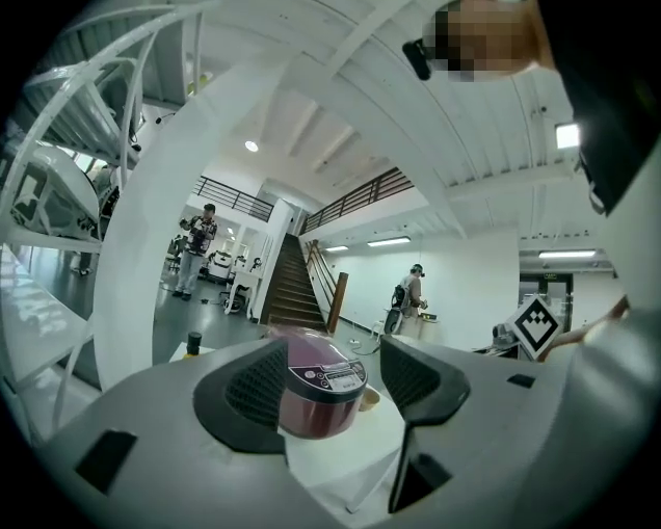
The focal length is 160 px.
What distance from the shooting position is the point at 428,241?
316.6 centimetres

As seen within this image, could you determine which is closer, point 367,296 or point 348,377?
point 348,377

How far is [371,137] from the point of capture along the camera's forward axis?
4.188 feet

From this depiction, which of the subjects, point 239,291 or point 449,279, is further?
point 239,291

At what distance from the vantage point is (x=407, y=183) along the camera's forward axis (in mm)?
2647

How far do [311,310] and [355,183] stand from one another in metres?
6.529

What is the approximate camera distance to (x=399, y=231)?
355.7cm

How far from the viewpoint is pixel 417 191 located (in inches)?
86.76

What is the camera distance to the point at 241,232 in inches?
228.21

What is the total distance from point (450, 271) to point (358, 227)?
2199mm

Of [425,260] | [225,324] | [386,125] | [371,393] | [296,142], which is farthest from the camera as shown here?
[296,142]

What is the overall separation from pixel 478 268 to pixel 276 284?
3580 mm

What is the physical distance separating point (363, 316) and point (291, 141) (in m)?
7.460

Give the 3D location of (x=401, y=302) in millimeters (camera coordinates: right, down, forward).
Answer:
(1166, 636, 2396)

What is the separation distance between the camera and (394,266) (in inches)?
149.39

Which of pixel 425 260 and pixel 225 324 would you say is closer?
pixel 225 324

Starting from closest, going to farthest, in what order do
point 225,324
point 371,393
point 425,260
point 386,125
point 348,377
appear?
point 348,377 < point 371,393 < point 386,125 < point 225,324 < point 425,260

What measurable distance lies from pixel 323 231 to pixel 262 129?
17.939 ft

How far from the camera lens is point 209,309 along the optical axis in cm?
223.6

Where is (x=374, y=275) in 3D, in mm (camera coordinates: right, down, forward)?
(1226, 320, 4239)

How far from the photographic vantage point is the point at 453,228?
2.662m

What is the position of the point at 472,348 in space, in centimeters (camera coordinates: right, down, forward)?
(233.7, 141.1, 185.3)

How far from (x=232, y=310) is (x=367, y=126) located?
3.209 metres
